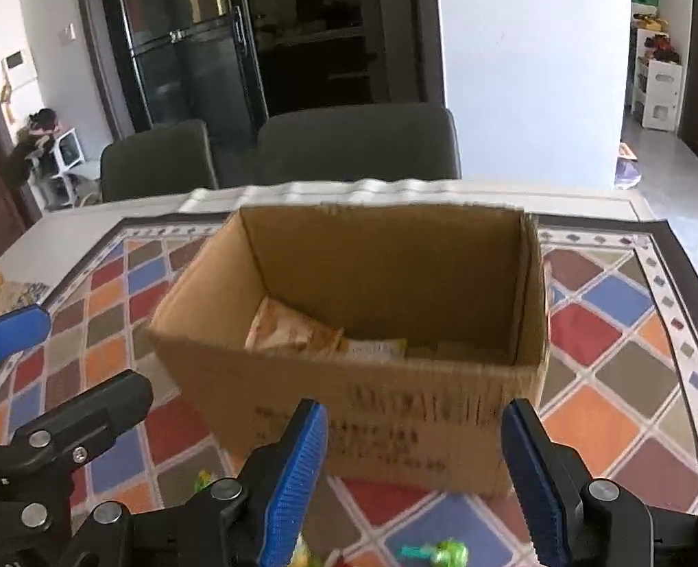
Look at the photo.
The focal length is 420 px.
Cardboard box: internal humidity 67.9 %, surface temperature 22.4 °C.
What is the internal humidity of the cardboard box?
67.9 %

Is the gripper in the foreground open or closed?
It is open.

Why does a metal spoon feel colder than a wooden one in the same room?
Metal conducts heat away from your hand faster than wood does.

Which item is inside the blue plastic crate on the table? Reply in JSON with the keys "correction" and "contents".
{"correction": "The container is a brown cardboard box, not a blue plastic crate", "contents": "what look like packets"}

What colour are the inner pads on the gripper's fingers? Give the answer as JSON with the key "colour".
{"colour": "blue"}

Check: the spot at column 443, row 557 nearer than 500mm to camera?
Yes

